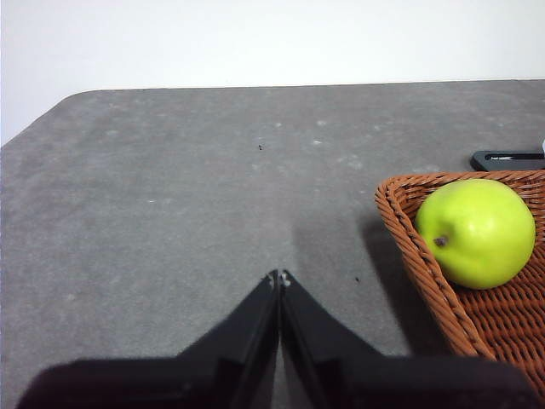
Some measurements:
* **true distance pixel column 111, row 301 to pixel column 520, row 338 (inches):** 11
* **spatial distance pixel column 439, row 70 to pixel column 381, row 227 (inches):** 21
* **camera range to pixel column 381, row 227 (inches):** 14
